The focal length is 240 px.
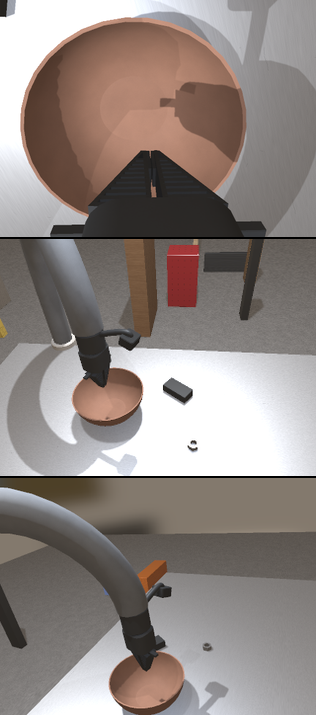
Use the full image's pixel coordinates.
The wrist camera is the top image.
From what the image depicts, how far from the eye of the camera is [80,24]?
0.753 feet

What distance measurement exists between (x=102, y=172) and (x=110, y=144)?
32 millimetres

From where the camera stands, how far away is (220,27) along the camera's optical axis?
0.247 meters

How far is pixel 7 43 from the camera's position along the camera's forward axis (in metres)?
0.227

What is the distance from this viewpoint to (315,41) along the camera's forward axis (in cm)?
26.5

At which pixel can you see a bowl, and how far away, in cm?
[130, 108], 26.4 cm

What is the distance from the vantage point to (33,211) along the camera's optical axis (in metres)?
0.303

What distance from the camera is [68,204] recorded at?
0.215 metres

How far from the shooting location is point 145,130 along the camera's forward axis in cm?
27.6

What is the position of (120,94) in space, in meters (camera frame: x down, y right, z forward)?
(-0.027, -0.042, 0.256)

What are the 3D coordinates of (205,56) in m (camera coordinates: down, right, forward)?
(-0.052, 0.039, 0.199)

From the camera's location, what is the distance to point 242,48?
0.258 meters
